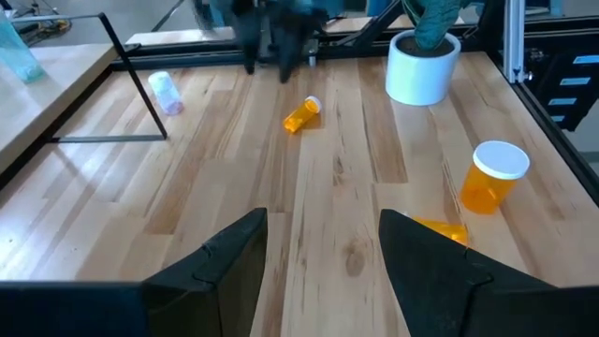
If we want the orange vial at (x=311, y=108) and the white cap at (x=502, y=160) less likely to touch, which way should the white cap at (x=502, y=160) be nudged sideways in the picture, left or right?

Right

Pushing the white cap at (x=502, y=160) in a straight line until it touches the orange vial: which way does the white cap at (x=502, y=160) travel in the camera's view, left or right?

Left

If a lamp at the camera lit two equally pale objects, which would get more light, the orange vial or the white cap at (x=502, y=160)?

The white cap

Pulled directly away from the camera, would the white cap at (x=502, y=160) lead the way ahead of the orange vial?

No

